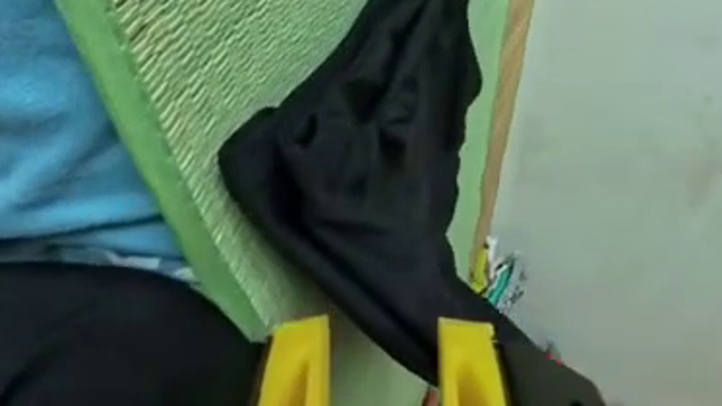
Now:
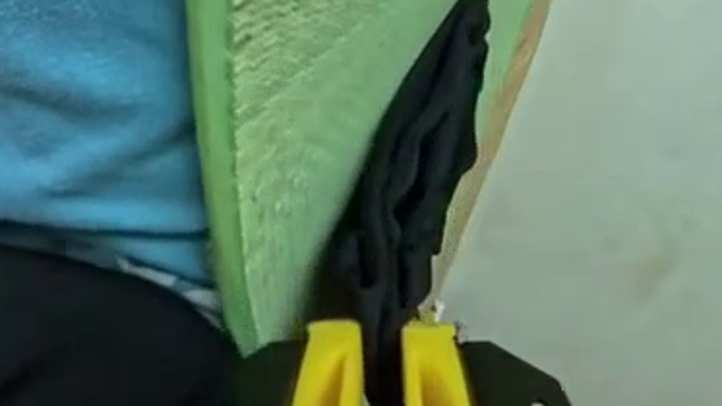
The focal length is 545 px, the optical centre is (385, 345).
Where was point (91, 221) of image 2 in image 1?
[66, 224]
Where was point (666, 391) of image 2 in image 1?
out of view
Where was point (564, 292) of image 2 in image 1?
[614, 207]
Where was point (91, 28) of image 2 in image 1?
[7, 57]
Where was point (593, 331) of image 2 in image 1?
[650, 243]
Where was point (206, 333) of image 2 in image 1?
[201, 307]
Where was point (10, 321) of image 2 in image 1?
[8, 328]
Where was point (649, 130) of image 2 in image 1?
[671, 26]
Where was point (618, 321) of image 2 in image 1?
[674, 229]
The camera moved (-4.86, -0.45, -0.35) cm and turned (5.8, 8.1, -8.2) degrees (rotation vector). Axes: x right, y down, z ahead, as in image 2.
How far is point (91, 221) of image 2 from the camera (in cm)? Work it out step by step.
In image 1: (66, 224)
Lens distortion: too large to triangulate
Depth by eye ~ 22.3 cm
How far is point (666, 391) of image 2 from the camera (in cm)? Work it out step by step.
In image 1: out of view, so can't triangulate
Depth by eye ~ 167.1 cm
